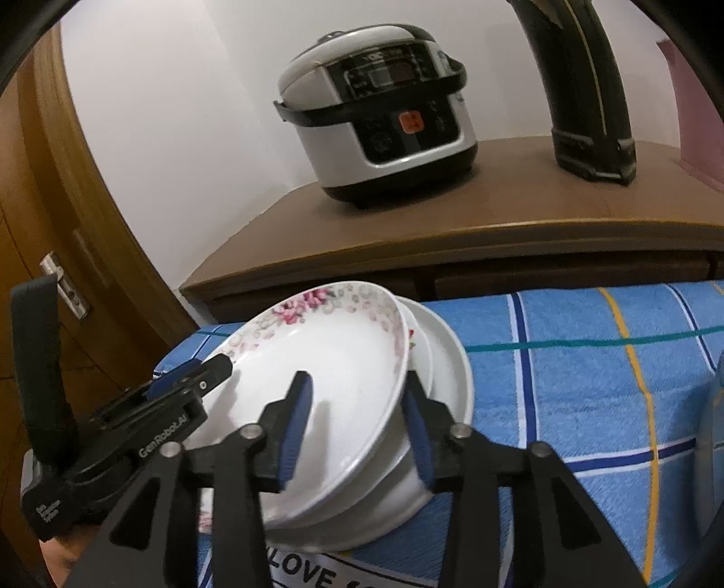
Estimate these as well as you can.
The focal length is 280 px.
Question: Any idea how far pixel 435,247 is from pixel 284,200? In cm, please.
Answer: Roughly 45.7 centimetres.

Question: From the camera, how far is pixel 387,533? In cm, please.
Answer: 10.0 centimetres, roughly.

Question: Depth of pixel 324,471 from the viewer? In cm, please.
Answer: Looks like 10.6 centimetres.

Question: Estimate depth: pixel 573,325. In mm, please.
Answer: Somewhere near 140 millimetres.

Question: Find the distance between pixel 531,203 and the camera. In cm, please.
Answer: Approximately 18.7 centimetres.

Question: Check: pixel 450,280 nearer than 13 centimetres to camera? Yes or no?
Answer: no

